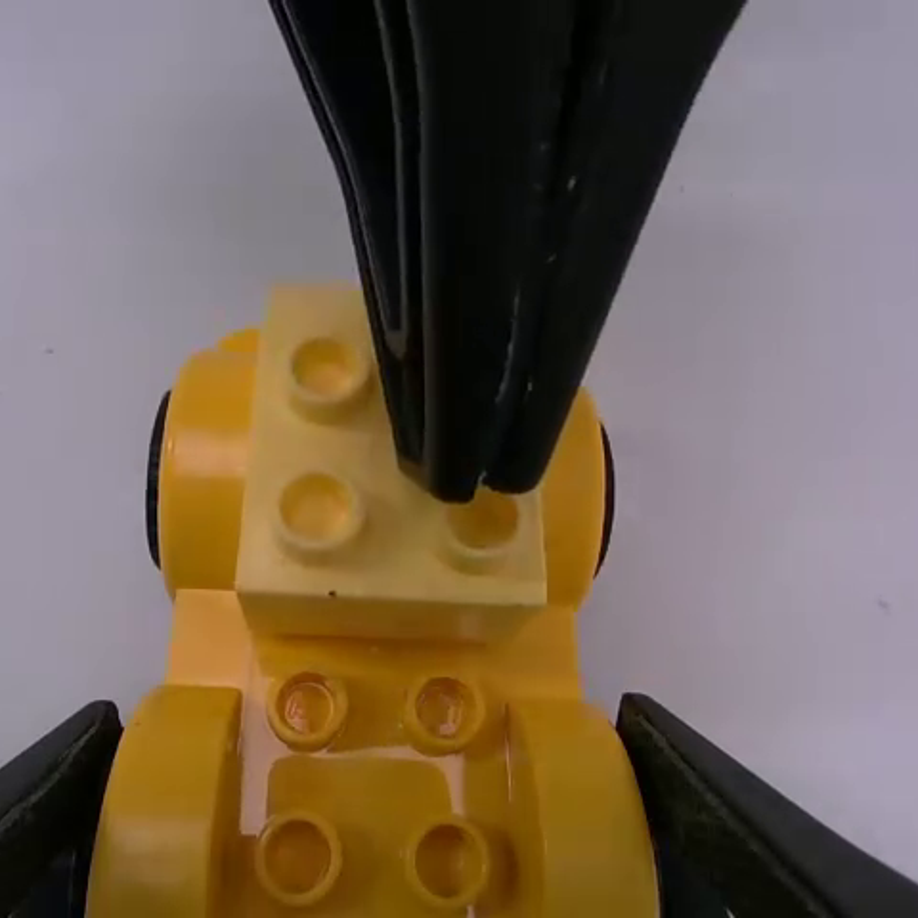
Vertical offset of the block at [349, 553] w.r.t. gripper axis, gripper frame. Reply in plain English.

The vertical component of the block at [349, 553]'s offset from the gripper axis, in the wrist image, is 31 millimeters up.

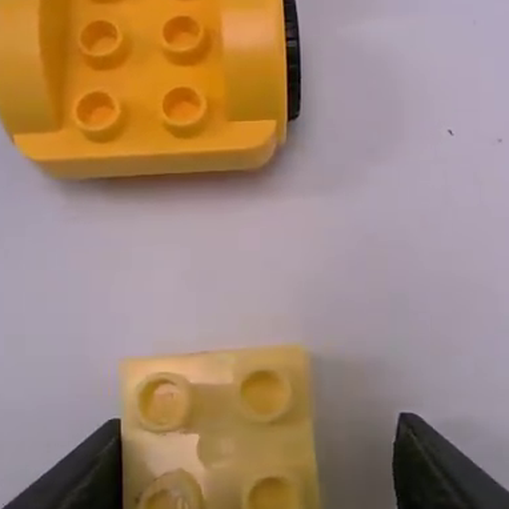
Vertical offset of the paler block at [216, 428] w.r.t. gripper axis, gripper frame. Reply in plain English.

The vertical component of the paler block at [216, 428]'s offset from the gripper axis, in the wrist image, is 11 millimeters up.

